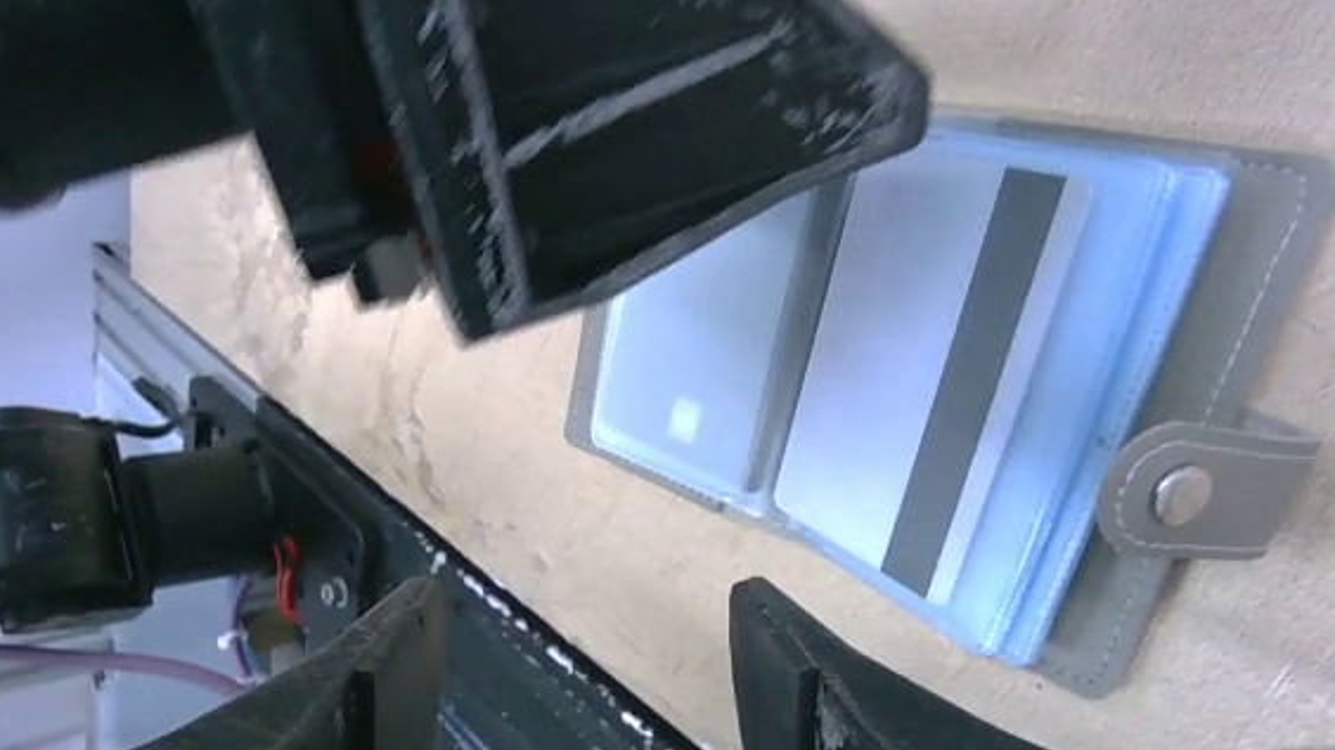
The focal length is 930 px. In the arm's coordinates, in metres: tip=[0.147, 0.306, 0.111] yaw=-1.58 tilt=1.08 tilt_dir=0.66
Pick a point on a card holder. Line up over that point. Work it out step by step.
Card holder: at (912, 389)
Where the gripper would land: (879, 536)
Gap right in the image: about 0.008 m
Gap up in the image: about 0.032 m
Image right, in the arm's axes = (cos(yaw), sin(yaw)) = (cos(-1.58), sin(-1.58)) = (-0.009, -1.000)
Image up, in the arm's axes = (-sin(yaw), cos(yaw)) = (1.000, -0.009)
Move = gap right * image right + gap up * image up = 0.008 * (-0.009, -1.000) + 0.032 * (1.000, -0.009) = (0.032, -0.008) m
Target = tip + move = (0.147, 0.306) + (0.032, -0.008) = (0.179, 0.298) m
Length of the move = sqrt(0.032^2 + (-0.008)^2) = 0.033 m
Lined up already (within 0.02 m)? 0.033 >= 0.02, so no
